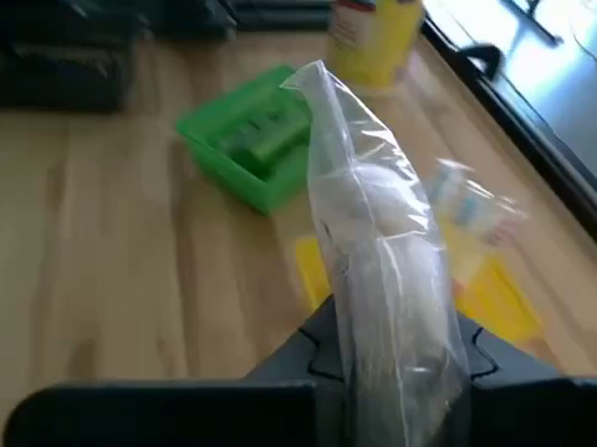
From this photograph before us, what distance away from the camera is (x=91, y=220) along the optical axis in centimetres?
36.3

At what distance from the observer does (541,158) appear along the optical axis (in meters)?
0.439

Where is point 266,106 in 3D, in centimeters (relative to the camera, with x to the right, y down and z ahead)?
(-3.0, -11.8, 41.4)

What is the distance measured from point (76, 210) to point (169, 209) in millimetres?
76

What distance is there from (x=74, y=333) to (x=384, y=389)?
11.45 inches

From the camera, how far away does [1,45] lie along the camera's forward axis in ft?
1.554

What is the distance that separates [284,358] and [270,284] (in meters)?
0.270

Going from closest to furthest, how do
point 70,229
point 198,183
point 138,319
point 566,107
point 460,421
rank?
point 460,421 → point 138,319 → point 70,229 → point 198,183 → point 566,107

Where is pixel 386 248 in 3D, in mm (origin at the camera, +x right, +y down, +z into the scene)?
(19, 5, 83)

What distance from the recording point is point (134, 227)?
14.18 inches

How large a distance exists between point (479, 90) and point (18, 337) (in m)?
0.563

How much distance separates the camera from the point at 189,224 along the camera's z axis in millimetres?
367

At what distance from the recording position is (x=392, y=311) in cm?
7.5

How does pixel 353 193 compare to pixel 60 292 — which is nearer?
pixel 353 193

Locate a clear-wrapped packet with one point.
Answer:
(373, 250)

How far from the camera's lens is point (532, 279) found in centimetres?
34.9

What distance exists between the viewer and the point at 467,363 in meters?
0.061

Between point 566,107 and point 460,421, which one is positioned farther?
point 566,107
